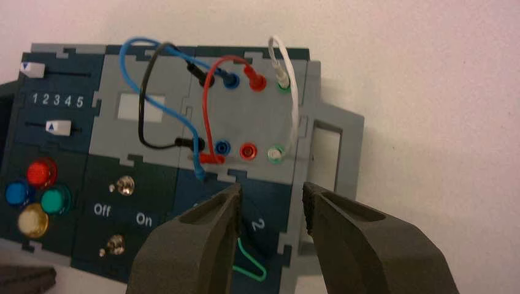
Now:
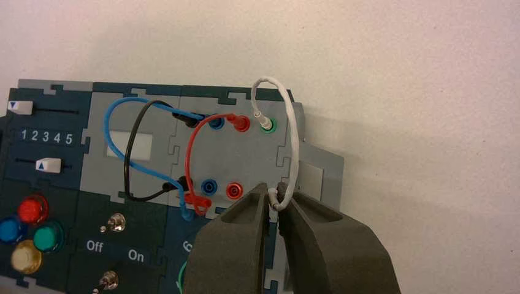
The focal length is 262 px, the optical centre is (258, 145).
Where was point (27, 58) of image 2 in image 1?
[40, 32]
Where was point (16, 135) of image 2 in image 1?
[27, 98]
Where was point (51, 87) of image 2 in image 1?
[64, 50]
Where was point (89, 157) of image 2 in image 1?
[100, 119]
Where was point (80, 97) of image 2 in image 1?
[92, 60]
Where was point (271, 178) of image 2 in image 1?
[287, 139]
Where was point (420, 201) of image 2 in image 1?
[439, 175]
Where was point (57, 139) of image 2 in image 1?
[68, 103]
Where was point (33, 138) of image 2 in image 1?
[44, 101]
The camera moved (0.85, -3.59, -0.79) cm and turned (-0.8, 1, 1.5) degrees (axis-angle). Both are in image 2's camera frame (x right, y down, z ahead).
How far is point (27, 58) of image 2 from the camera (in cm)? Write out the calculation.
Match in image 1: (40, 32)
Lens distortion: small
With the camera's turn undone = (40, 32) rotated by (0.8, -1, -1.5) degrees = (28, 32)
Shift in y = 32 − 58 = -26 px
Pixels from centre = 32 − 145 = -113 px
Depth = (focal length × move down − pixels from centre × move ahead) / shift = (262 × (-3.59) − (-113) × (-0.79)) / (-26) = (-940.58 − 89.27) / (-26) = -1029.85 / (-26) = 39.6 cm
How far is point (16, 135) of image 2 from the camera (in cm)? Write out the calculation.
Match in image 1: (27, 98)
Lens distortion: small
With the camera's turn undone = (27, 98) rotated by (0.8, -1, -1.5) degrees = (17, 100)
Shift in y = 100 − 135 = -35 px
Pixels from centre = 100 − 145 = -45 px
Depth = (focal length × move down − pixels from centre × move ahead) / shift = (262 × (-3.59) − (-45) × (-0.79)) / (-35) = (-940.58 − 35.55) / (-35) = -976.13 / (-35) = 27.9 cm
